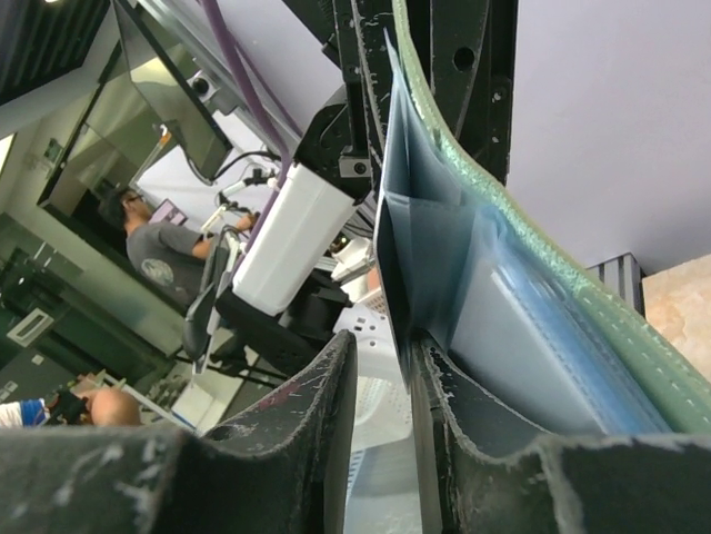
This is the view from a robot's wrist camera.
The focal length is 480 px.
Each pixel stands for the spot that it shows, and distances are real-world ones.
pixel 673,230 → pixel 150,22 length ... 78 centimeters
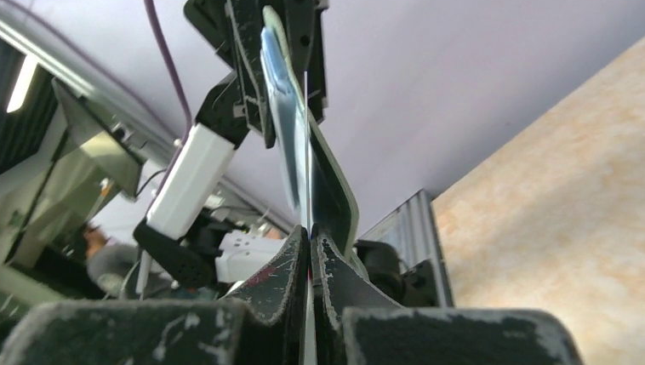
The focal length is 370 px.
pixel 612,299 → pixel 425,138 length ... 44 centimeters
